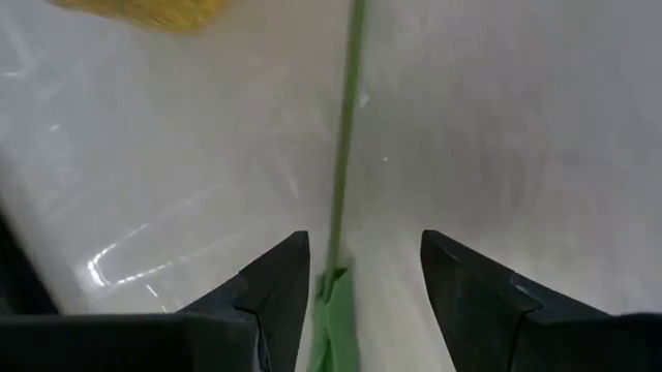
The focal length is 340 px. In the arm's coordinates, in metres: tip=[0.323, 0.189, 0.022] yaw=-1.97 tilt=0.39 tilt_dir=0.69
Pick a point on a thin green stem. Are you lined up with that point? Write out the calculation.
Thin green stem: at (341, 177)
Going straight down, the gripper lands at: (380, 229)
Offset right in the image: about -0.015 m
Offset up in the image: about 0.020 m
Image right, in the arm's axes = (cos(yaw), sin(yaw)) = (cos(-1.97), sin(-1.97)) = (-0.389, -0.921)
Image up, in the arm's axes = (-sin(yaw), cos(yaw)) = (0.921, -0.389)
Move = offset right * image right + offset up * image up = -0.015 * (-0.389, -0.921) + 0.020 * (0.921, -0.389) = (0.024, 0.006) m
Target = tip + move = (0.323, 0.189) + (0.024, 0.006) = (0.347, 0.195) m
Distance to move = sqrt(0.024^2 + 0.006^2) = 0.025 m
Lined up (within 0.02 m)? 0.025 >= 0.02, so no
